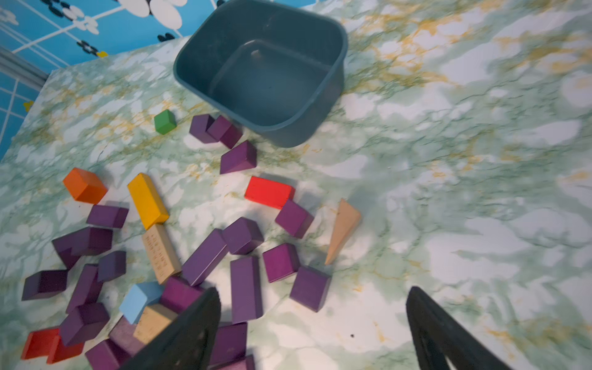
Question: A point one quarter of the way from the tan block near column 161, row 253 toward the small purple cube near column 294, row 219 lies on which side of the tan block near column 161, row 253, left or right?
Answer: right

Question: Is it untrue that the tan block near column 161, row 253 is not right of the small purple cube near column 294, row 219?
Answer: no

